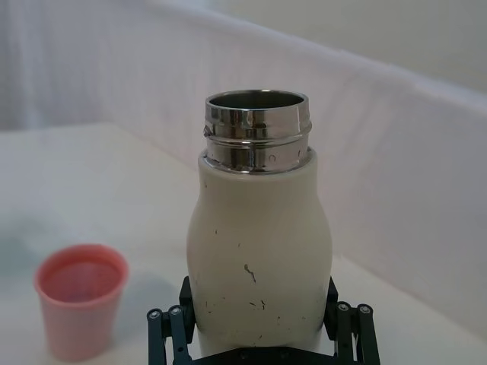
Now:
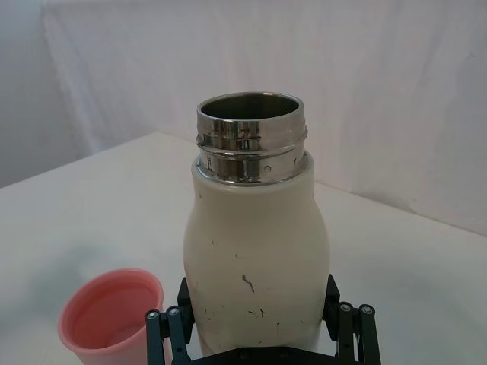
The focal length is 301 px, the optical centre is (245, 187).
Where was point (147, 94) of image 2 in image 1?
[113, 88]
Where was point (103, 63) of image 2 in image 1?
[72, 44]
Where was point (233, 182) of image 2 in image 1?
moved
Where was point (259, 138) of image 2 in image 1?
moved
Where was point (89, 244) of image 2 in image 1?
[35, 219]
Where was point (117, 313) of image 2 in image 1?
[76, 281]
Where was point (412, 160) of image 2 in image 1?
[331, 202]
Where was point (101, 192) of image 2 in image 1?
[50, 171]
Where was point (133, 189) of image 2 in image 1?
[85, 175]
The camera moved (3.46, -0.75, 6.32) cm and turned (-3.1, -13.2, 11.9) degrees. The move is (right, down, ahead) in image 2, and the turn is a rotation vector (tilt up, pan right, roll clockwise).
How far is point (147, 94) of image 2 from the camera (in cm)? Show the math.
Same point in image 1: (113, 88)
Lens distortion: small
Without the rotation = (113, 88) rotated by (3.1, 13.2, -11.9) degrees = (170, 99)
Disparity in x = 170 - 147 = 23 px
Pixels from centre = 170 - 245 = -75 px
Depth = (focal length · move right - pixels from centre · move ahead) / disparity = (301 · 3.46 - (-75) · 6.32) / 23 = (1041.46 - (-474)) / 23 = 1515.46 / 23 = 65.9 cm
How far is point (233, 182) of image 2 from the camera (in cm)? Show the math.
Same point in image 1: it moved, so can't triangulate
Depth ≈ 10.6 cm
